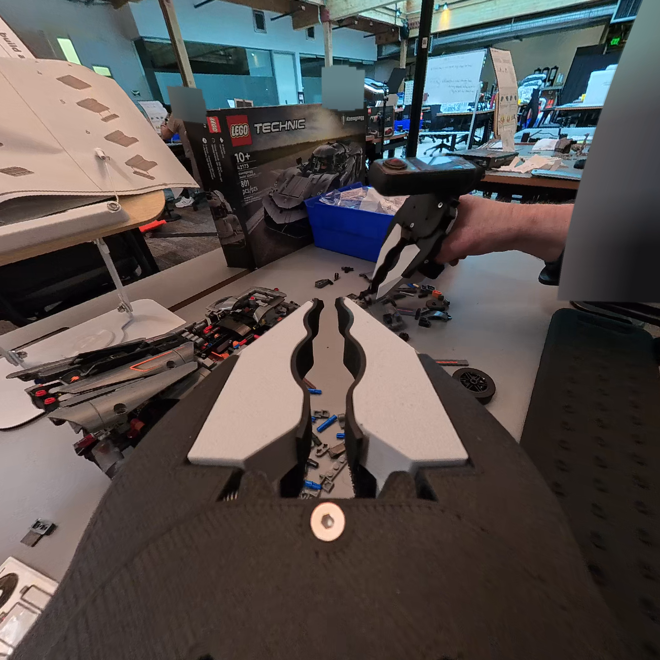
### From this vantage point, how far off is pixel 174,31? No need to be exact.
Approximately 4.69 meters

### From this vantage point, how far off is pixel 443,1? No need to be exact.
Approximately 4.86 meters

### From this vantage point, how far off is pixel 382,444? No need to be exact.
Approximately 0.07 meters

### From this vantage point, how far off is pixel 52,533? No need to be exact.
Approximately 0.22 meters

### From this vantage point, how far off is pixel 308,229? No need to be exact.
Approximately 0.65 meters

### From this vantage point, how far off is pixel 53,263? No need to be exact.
Approximately 0.98 meters

